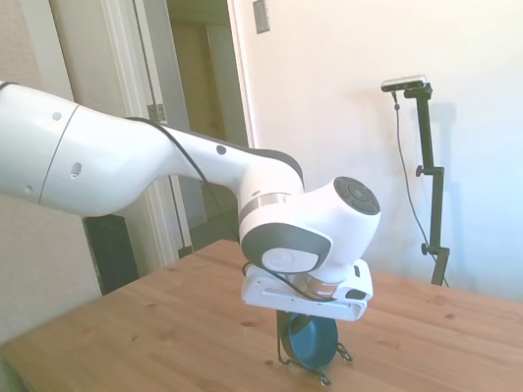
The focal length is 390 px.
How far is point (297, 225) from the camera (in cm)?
46.0
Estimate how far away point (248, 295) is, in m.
0.598
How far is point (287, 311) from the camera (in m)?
0.636
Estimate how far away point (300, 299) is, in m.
0.602
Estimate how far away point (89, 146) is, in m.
0.364
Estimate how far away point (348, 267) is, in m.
0.529
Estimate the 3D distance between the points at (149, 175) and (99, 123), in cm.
7.4
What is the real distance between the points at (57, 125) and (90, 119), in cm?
3.1
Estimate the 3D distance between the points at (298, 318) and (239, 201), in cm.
26.0
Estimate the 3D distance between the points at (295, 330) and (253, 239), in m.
0.284
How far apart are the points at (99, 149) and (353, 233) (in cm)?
29.5
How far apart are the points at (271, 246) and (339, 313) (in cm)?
23.8
